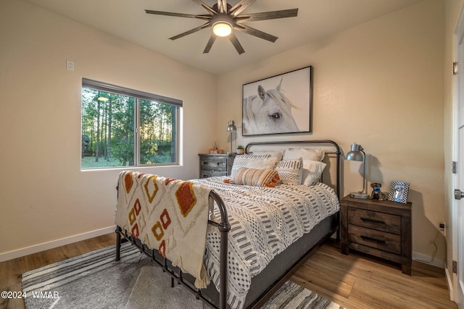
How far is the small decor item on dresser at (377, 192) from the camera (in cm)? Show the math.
Endpoints: (378, 182), (378, 200)
True size ≈ 19.3 cm
Size in the image = 200 - 182 = 18 px
Focal length ≈ 200 px
Depth = focal length * true size / size in the image = 200 * 19.3 / 18 = 214.4 cm
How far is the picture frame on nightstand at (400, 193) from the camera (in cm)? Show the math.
Endpoints: (400, 181), (397, 202)
True size ≈ 22.4 cm
Size in the image = sqrt((400 - 397)^2 + (202 - 181)^2) = 21 px
Depth = focal length * true size / size in the image = 200 * 22.4 / 21 = 213.3 cm
